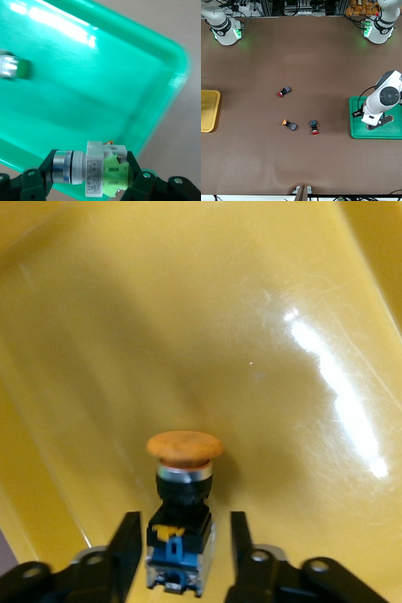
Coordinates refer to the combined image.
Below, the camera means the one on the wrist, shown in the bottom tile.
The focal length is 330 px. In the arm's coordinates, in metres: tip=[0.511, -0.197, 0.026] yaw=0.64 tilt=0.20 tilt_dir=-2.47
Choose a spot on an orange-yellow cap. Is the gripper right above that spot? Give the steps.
Orange-yellow cap: at (185, 446)
Spot straight below the gripper: (184, 528)
Gap right in the image ≈ 0.001 m
Gap up in the image ≈ 0.042 m
Image right, in the arm's axes = (cos(yaw), sin(yaw)) = (cos(0.64), sin(0.64)) = (0.802, 0.597)
Image up, in the arm's axes = (-sin(yaw), cos(yaw)) = (-0.597, 0.802)
Move = gap right × image right + gap up × image up = 0.001 × (0.802, 0.597) + 0.042 × (-0.597, 0.802) = (-0.024, 0.034) m
New position = tip + move = (0.511, -0.197) + (-0.024, 0.034) = (0.487, -0.163) m
Distance to move = √((-0.024)² + 0.034²) = 0.042 m
Lined up (within 0.02 m)? 0.042 ≥ 0.02, so no
